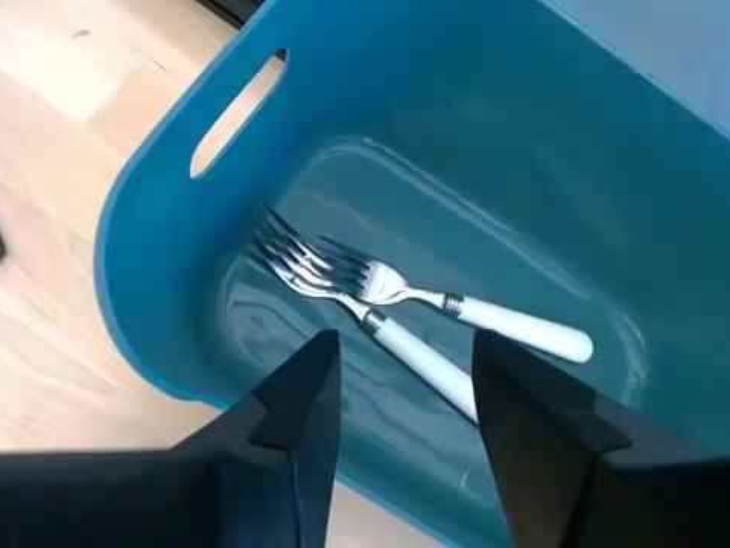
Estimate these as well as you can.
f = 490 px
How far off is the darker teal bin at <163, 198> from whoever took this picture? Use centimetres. 15.9 cm
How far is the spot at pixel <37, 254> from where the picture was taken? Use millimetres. 232 mm
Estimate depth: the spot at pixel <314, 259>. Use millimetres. 261 mm
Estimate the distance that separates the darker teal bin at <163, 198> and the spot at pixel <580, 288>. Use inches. 9.4 in
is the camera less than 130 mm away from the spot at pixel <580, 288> nope
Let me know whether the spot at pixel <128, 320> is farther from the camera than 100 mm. yep
